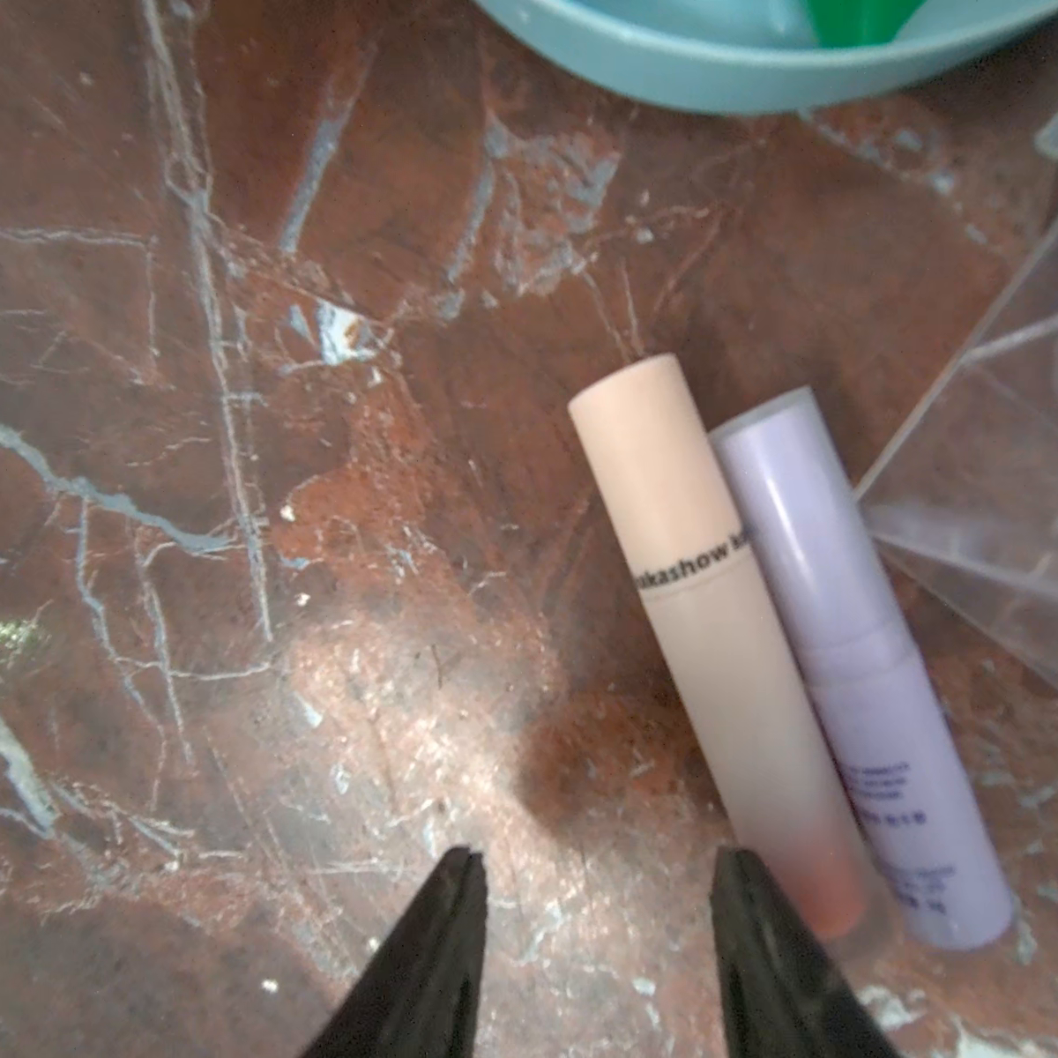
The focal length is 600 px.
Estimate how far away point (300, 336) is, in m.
0.110
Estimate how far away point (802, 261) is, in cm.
9.8
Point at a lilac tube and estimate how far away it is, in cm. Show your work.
Location: (859, 659)
Edges: (760, 406), (970, 948)
Size in pixels = √((970 - 760)² + (948 - 406)²) = 581 px
Physical size ≈ 8.2 cm
Depth = focal length × physical size / size in pixels = 600 × 8.2 / 581 = 8.5 cm
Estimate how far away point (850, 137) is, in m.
0.095
